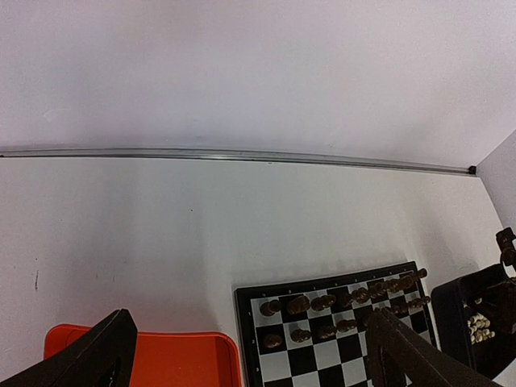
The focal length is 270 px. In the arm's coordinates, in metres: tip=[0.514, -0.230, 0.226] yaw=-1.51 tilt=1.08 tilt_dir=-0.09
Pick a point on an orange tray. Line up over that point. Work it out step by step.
Orange tray: at (185, 359)
Going straight down, the gripper lands at: (199, 347)
Offset right in the picture: about -0.014 m
Offset up in the picture: about -0.015 m
Picture right, in the arm's axes = (cos(yaw), sin(yaw)) = (cos(-1.51), sin(-1.51)) = (0.061, -0.998)
Picture up, in the arm's axes = (-sin(yaw), cos(yaw)) = (0.998, 0.061)
Move = offset right * picture right + offset up * picture up = -0.014 * (0.061, -0.998) + (-0.015) * (0.998, 0.061) = (-0.016, 0.013) m
New position = tip + move = (0.514, -0.230) + (-0.016, 0.013) = (0.498, -0.217) m
Distance to move = sqrt((-0.016)^2 + 0.013^2) = 0.021 m
Lined up to begin with (within 0.02 m)? 0.021 >= 0.02, so no
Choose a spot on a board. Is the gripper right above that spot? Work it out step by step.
Board: at (334, 362)
Going straight down, the gripper lands at: (199, 347)
Offset right in the picture: about 0.152 m
Offset up in the picture: about -0.021 m
Picture right, in the arm's axes = (cos(yaw), sin(yaw)) = (cos(-1.51), sin(-1.51)) = (0.061, -0.998)
Picture up, in the arm's axes = (-sin(yaw), cos(yaw)) = (0.998, 0.061)
Move = offset right * picture right + offset up * picture up = 0.152 * (0.061, -0.998) + (-0.021) * (0.998, 0.061) = (-0.012, -0.153) m
New position = tip + move = (0.514, -0.230) + (-0.012, -0.153) = (0.502, -0.383) m
Distance to move = sqrt((-0.012)^2 + (-0.153)^2) = 0.153 m
Lined up (within 0.02 m)? 0.153 >= 0.02, so no
